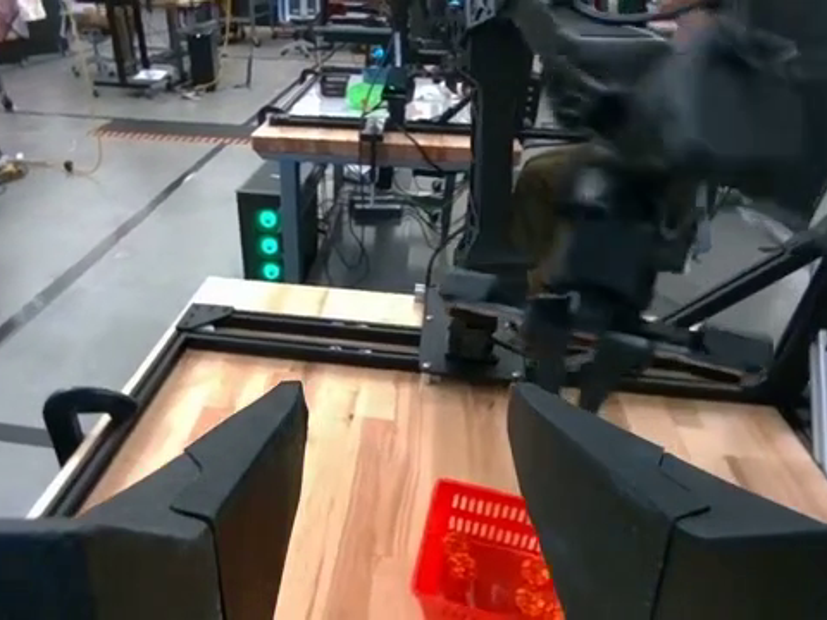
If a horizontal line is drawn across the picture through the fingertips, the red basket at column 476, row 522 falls below it.
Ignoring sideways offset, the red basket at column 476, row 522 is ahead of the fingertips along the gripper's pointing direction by 30.1 centimeters.
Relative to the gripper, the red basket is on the right.
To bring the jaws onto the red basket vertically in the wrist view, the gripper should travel 28.3 centimeters down.
